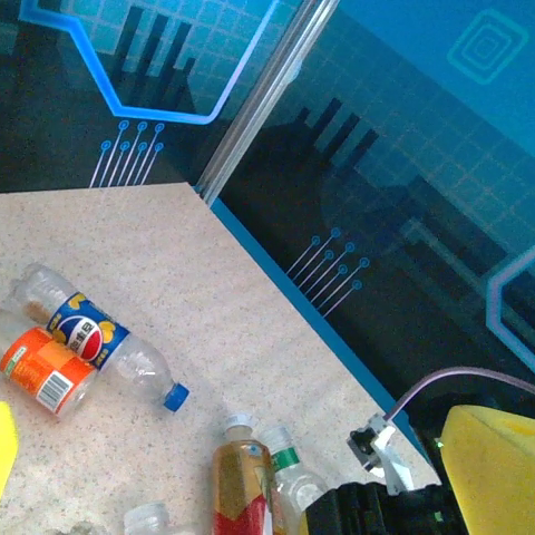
Measured only along the gripper's pointing direction, how far away from the fingertips is the blue-capped bottle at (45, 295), in m? A rough figure will do. 0.34 metres from the fingertips.
Which side would I find the blue-capped bottle on relative to my fingers, left or right? I'm going with left.
